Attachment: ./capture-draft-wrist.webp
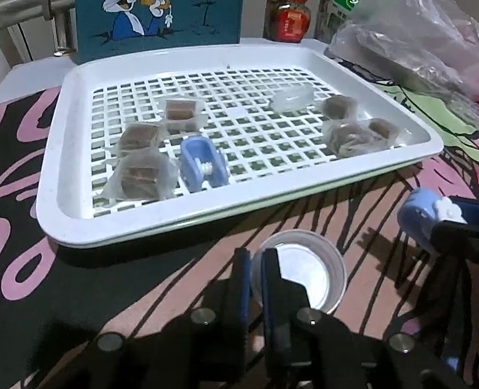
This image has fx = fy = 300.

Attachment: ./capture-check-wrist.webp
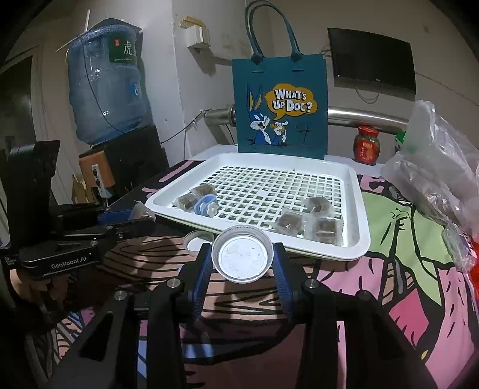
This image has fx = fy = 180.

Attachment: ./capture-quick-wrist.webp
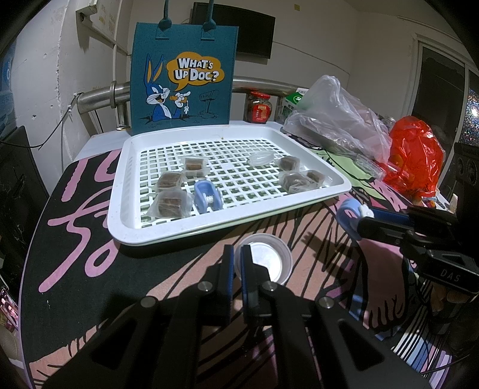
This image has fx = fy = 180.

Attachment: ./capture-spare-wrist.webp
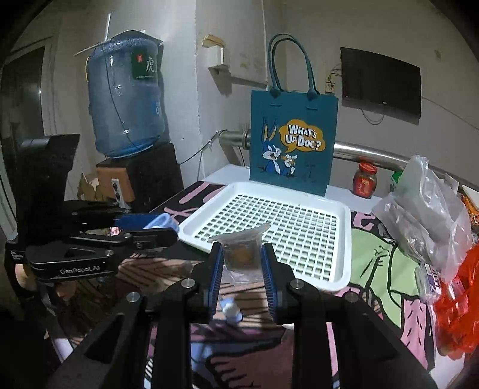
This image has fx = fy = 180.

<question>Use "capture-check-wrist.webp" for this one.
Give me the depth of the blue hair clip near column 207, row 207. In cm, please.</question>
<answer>25.8 cm</answer>
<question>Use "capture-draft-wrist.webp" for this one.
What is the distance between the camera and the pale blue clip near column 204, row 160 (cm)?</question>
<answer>18.9 cm</answer>
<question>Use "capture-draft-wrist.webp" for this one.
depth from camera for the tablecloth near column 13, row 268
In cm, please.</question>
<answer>14.5 cm</answer>
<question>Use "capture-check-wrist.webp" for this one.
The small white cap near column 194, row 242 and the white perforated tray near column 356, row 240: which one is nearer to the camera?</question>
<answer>the white perforated tray</answer>
